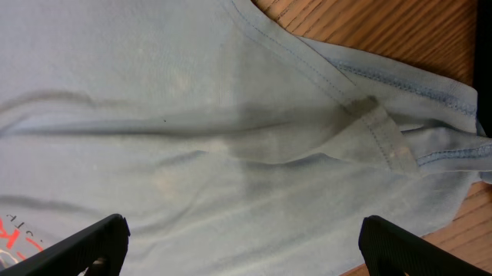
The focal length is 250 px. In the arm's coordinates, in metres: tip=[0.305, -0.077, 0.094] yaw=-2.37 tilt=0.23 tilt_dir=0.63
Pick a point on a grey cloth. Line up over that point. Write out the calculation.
Grey cloth: pixel (234, 131)
Going straight down, the gripper lands at: (274, 134)
Error right in the picture ≈ -0.032 m
Error up in the picture ≈ -0.003 m
Picture right, in the arm's axes = (cos(yaw), sin(yaw)) = (cos(-2.37), sin(-2.37)) = (-0.717, -0.697)
Picture up, in the arm's axes = (-sin(yaw), cos(yaw)) = (0.697, -0.717)
Move = error right × picture right + error up × picture up = -0.032 × (-0.717, -0.697) + (-0.003) × (0.697, -0.717) = (0.021, 0.024) m
Target = tip + move = (0.305, -0.077) + (0.021, 0.024) = (0.326, -0.053) m
Length of the move = √(0.021² + 0.024²) = 0.032 m
Lined up before the move (within 0.02 m)? 0.032 ≥ 0.02, so no
